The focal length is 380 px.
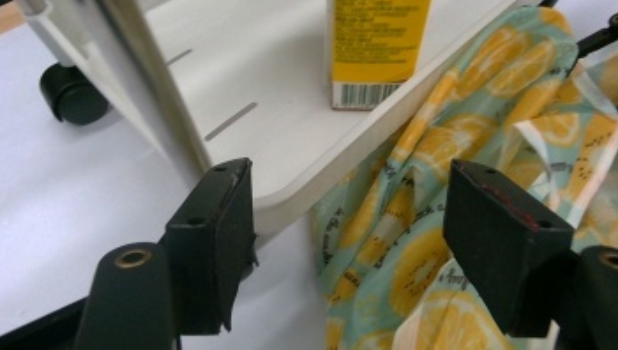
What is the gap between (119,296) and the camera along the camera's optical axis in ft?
0.193

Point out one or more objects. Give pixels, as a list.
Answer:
- cloth (433, 246)

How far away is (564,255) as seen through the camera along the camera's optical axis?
0.070 metres

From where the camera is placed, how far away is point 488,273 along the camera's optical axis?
8.3 centimetres

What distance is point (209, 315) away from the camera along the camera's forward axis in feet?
0.240

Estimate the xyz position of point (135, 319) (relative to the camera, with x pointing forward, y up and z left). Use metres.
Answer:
(0.055, -0.020, 0.025)

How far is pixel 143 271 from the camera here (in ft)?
0.211

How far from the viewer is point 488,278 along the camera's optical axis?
8.3 cm

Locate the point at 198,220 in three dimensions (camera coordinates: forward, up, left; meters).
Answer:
(0.073, -0.009, 0.021)

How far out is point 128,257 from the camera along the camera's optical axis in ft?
0.225

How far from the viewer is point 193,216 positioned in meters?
0.074
